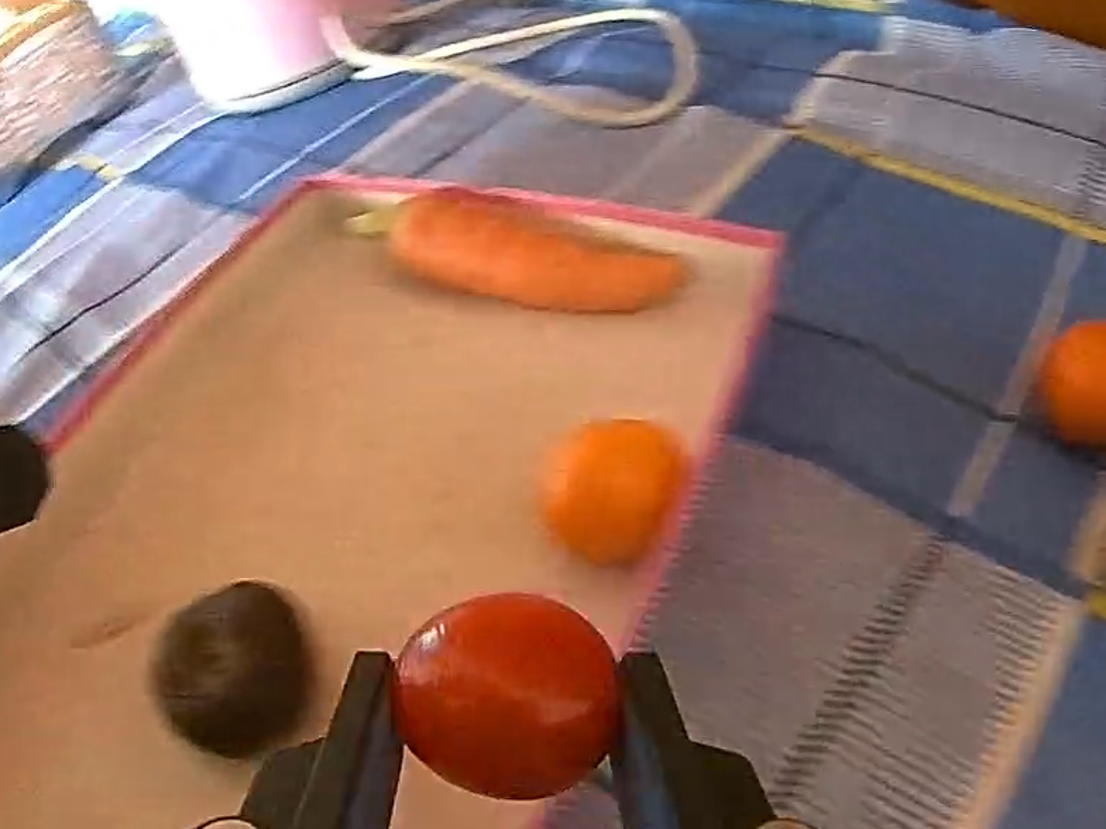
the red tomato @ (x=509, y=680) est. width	2.9 cm
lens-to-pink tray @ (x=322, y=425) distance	27.4 cm
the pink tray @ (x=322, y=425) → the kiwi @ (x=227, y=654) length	9.8 cm
